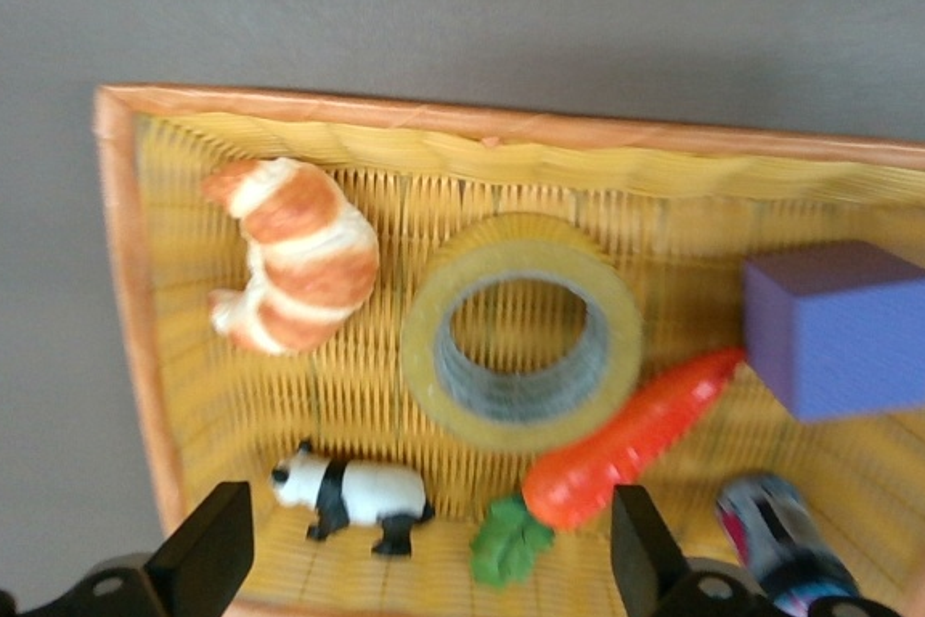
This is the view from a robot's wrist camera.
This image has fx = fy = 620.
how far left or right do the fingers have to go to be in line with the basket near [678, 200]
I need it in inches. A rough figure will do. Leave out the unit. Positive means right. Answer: 4
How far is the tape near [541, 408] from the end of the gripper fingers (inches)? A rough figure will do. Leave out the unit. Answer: 6
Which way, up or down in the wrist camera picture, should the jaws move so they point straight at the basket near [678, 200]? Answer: up
